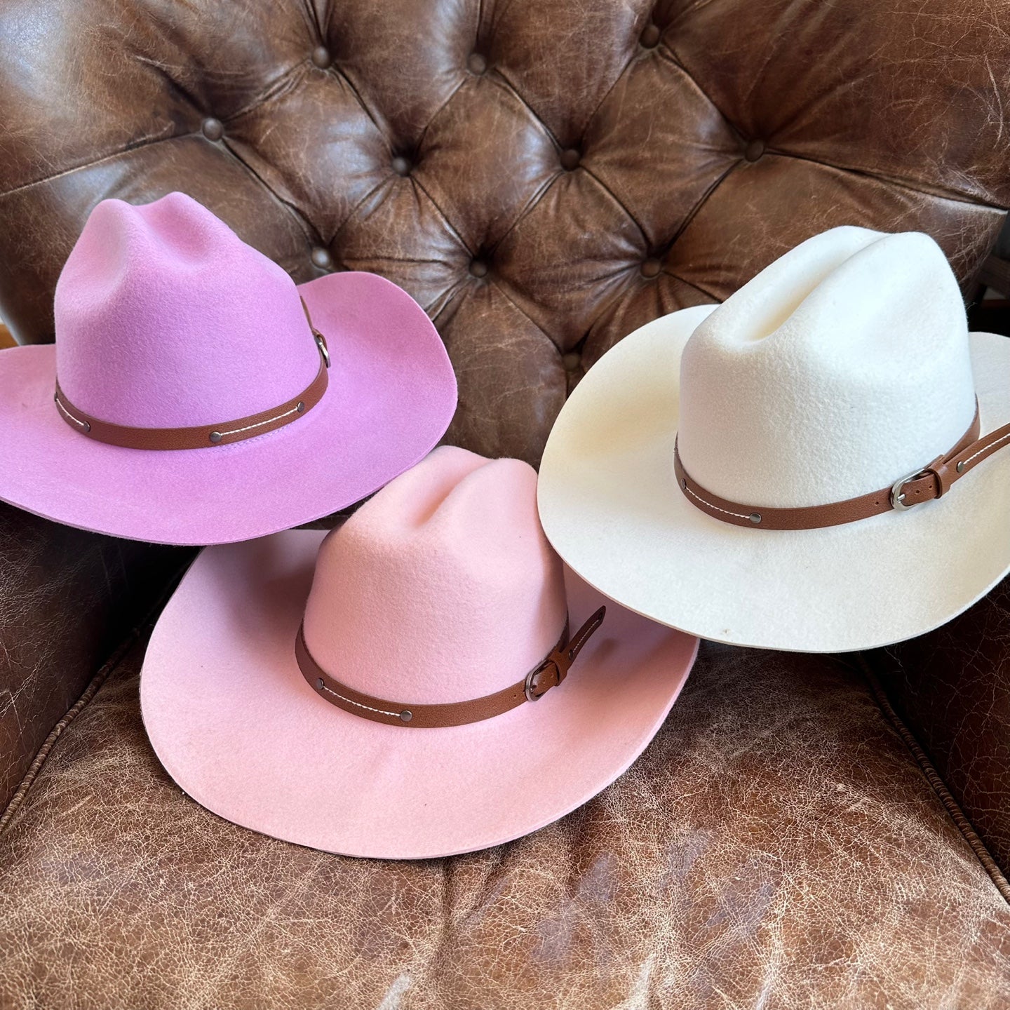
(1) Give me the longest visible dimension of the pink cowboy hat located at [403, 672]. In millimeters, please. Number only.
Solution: 350
